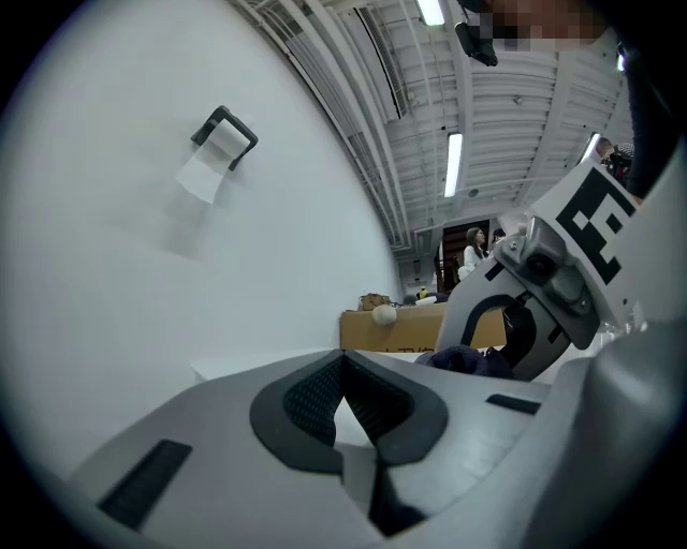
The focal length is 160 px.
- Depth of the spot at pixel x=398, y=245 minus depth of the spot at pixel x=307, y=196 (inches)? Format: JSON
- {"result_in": 94.8}
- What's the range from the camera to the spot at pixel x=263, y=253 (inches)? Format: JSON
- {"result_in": 19.7}
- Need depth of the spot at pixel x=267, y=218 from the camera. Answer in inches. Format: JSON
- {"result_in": 21.1}
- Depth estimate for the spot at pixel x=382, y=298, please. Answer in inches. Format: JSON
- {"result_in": 47.2}
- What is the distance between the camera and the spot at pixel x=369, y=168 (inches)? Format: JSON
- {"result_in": 72.5}
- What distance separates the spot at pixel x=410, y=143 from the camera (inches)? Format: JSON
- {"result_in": 62.8}
